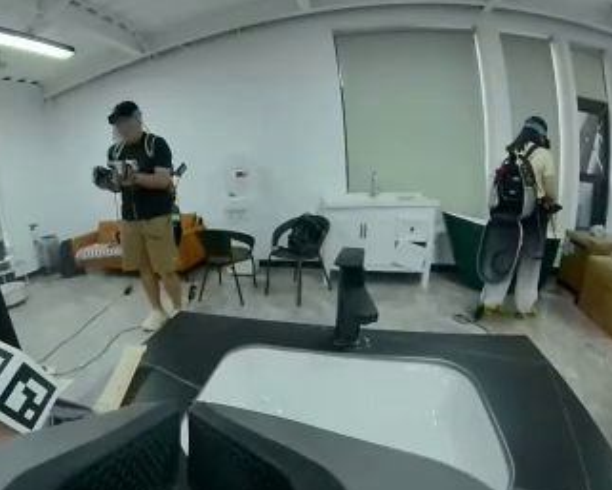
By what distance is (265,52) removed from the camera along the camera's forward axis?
110.41 inches

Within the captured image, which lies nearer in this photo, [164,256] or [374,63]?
[164,256]

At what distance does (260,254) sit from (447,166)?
7.306 feet

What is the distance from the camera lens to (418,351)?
1.853ft

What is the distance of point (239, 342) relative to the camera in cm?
56.5

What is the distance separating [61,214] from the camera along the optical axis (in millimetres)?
3221

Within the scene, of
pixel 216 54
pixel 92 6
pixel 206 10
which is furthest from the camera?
pixel 216 54

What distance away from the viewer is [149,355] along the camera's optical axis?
1.586 feet

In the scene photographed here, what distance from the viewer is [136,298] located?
2406 millimetres

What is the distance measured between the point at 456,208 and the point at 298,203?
5.652 ft

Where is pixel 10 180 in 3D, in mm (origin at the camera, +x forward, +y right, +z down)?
(2421, -3737, -966)

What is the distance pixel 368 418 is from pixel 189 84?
3.46m

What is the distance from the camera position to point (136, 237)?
1.73 metres

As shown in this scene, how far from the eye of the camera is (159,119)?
2.95 meters

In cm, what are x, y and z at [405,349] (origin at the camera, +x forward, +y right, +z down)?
(57.0, 19.9, 19.6)

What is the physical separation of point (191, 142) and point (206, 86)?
2.128 feet

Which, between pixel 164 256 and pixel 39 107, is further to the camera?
pixel 39 107
